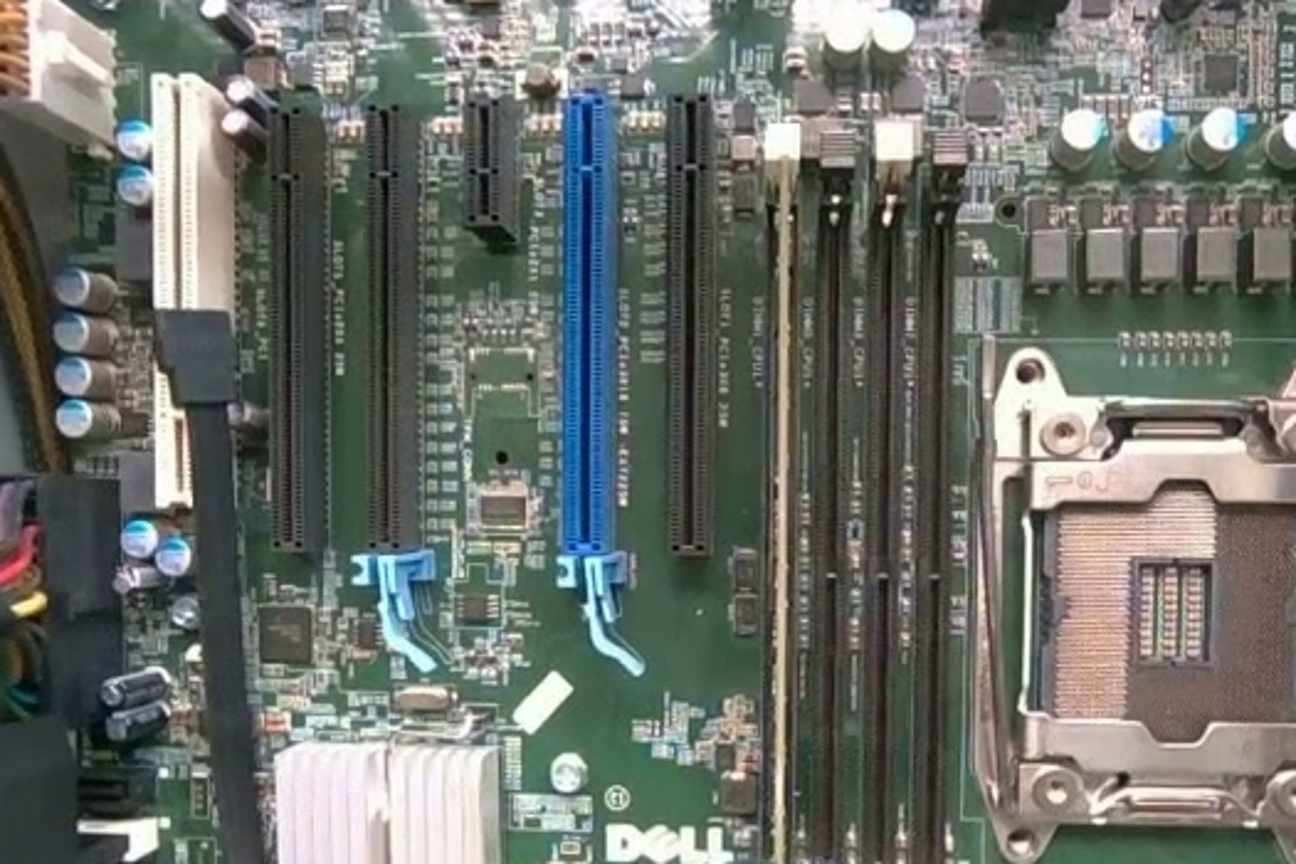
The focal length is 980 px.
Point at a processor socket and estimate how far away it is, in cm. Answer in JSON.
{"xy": [1168, 675], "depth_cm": 19.0}
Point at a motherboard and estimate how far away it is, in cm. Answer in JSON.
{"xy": [801, 438], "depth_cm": 19.5}
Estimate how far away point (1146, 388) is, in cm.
19.2
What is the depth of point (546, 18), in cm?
19.8
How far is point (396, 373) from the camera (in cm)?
19.3
